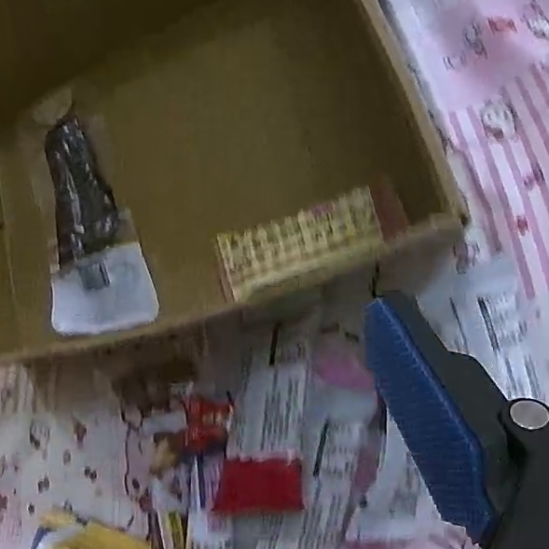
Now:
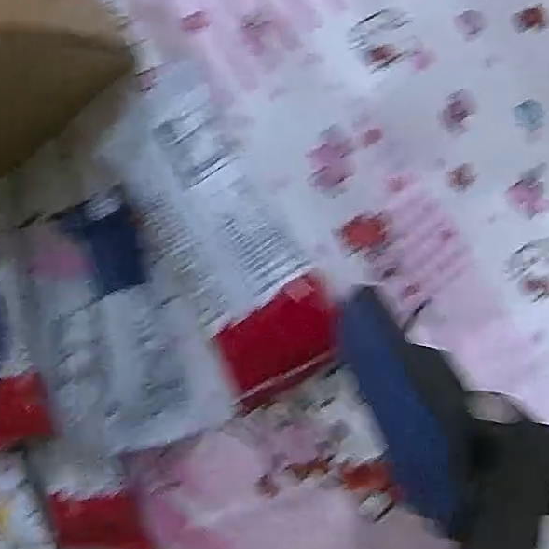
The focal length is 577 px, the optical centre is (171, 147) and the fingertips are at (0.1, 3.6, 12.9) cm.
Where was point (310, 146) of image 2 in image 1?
out of view
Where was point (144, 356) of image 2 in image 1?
[405, 470]
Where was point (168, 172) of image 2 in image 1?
[486, 337]
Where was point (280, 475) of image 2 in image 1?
out of view
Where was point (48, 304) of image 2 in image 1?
[322, 403]
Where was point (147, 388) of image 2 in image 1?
[399, 494]
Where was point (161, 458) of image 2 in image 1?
out of view
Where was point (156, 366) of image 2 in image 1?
[410, 480]
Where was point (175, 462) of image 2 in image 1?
out of view
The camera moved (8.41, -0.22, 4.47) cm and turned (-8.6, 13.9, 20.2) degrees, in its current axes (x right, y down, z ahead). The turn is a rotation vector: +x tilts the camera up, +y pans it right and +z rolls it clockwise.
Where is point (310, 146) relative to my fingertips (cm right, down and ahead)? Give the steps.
Same point in image 1: out of view, so can't triangulate
Depth by eye ≈ 17.0 cm
Right of the camera = (x - centre x) × depth / focal length = (310 - 171) × 17.0 / 577 = 4.1 cm
Down from the camera = (y - centre y) × depth / focal length = (146 - 147) × 17.0 / 577 = 0.0 cm
From the fingertips = (right, down, depth) - fingertips = (4.1, 0.0, 17.0) - (0.1, 3.6, 12.9) = (4.0, -3.6, 4.1) cm
Is that point where the fingertips would close? no
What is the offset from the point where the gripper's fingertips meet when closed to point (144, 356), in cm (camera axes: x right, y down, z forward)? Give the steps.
Same point in image 1: (405, 470)
Lens distortion: too large to triangulate
Depth by eye ≈ 18.1 cm
Right of the camera ≈ -0.9 cm
Down from the camera ≈ 6.9 cm
From the fingertips = (right, down, depth) - fingertips = (-0.9, 6.9, 18.1) - (0.1, 3.6, 12.9) = (-1.0, 3.3, 5.2) cm
Is that point where the fingertips would close? no
